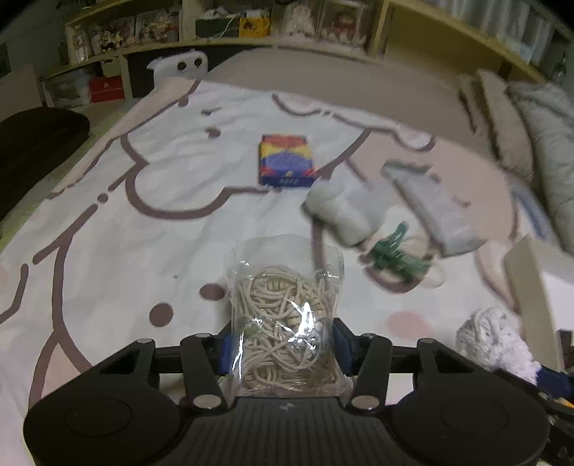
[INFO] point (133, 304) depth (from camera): 7 in
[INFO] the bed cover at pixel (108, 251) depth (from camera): 8 in
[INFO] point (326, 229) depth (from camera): 10 in
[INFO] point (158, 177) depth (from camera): 10 in
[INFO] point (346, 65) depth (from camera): 25 in
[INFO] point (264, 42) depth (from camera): 28 in
